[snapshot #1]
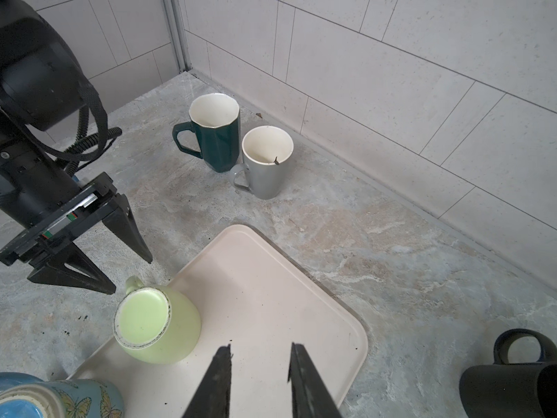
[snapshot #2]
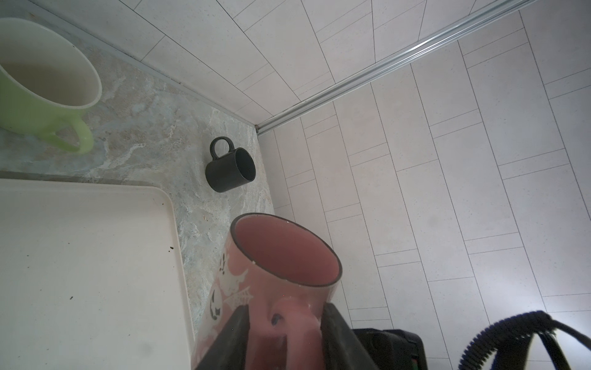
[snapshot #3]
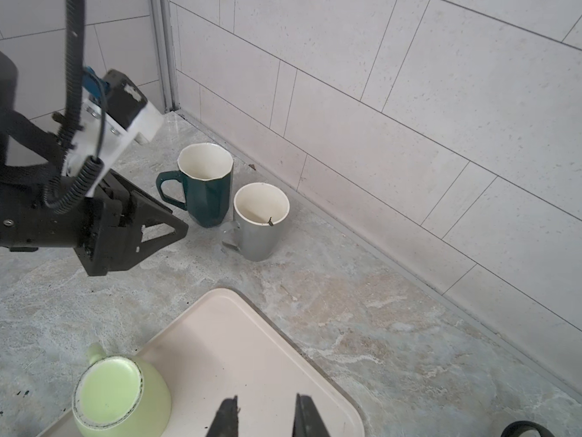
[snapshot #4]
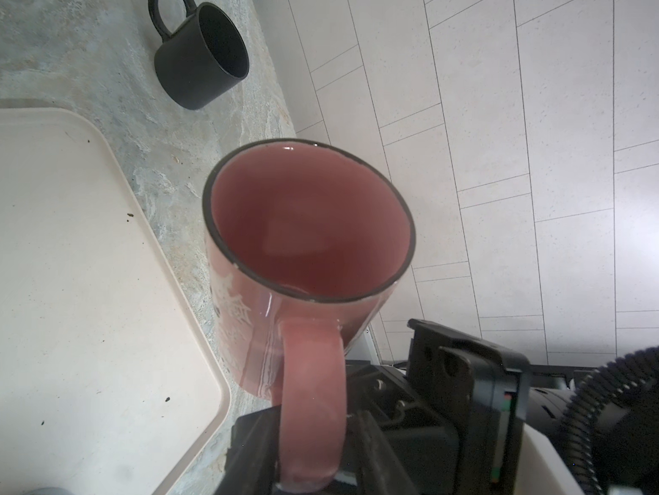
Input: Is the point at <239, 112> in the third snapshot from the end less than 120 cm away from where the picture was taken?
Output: yes
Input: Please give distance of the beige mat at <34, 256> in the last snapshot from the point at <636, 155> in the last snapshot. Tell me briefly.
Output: About 86.1 cm apart.
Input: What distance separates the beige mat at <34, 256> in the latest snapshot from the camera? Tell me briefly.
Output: 24.1 cm, roughly.
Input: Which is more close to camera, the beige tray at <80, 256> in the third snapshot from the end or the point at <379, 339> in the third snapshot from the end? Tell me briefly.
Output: That's the point at <379, 339> in the third snapshot from the end.
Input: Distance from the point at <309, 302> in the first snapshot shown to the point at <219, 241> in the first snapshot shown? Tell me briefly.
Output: approx 17.1 cm
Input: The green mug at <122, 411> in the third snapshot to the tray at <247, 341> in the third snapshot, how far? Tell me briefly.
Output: I get 18.2 cm.
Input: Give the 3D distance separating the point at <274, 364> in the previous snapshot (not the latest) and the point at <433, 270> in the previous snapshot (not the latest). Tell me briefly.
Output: Just about 32.8 cm.
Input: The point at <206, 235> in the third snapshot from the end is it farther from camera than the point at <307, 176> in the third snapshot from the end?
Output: no
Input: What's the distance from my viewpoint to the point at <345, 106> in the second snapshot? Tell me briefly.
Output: 74.2 cm or so.
